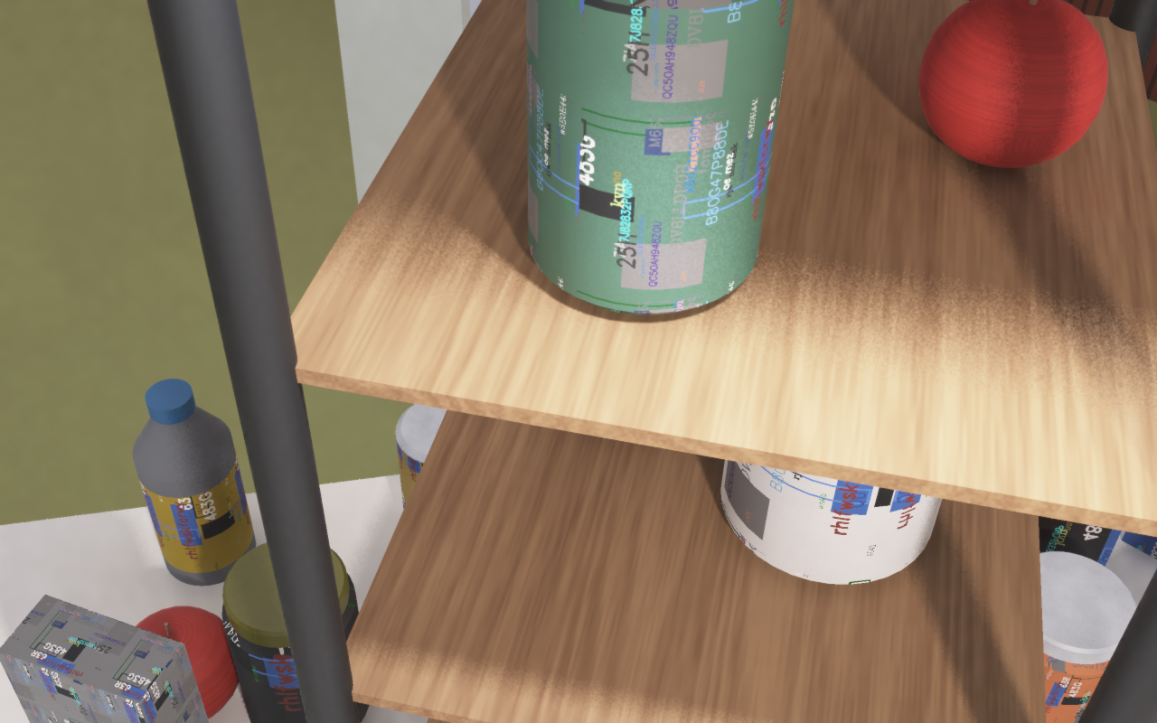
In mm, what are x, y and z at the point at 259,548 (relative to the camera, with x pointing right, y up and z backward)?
(-195, -114, -799)

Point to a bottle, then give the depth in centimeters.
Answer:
[192, 486], 86.8 centimeters

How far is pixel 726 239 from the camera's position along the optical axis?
14.81 inches

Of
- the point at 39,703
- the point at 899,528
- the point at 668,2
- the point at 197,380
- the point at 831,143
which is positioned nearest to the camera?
the point at 668,2

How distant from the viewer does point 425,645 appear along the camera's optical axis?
502 millimetres

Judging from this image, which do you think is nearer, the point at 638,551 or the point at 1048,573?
the point at 638,551

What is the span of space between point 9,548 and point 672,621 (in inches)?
25.08

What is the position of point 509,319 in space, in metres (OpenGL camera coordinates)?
(-0.021, 0.013, -0.392)

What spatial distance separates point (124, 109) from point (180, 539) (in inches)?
95.40

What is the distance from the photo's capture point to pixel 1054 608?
812 millimetres

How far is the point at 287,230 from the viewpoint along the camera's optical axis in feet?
9.014

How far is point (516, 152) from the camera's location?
1.500 ft

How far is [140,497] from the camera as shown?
2197mm

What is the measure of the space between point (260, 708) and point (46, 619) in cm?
15.9

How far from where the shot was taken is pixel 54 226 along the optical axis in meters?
2.741

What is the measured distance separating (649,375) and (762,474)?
142 millimetres

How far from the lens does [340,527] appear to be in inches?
38.54

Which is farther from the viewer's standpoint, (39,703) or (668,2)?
(39,703)
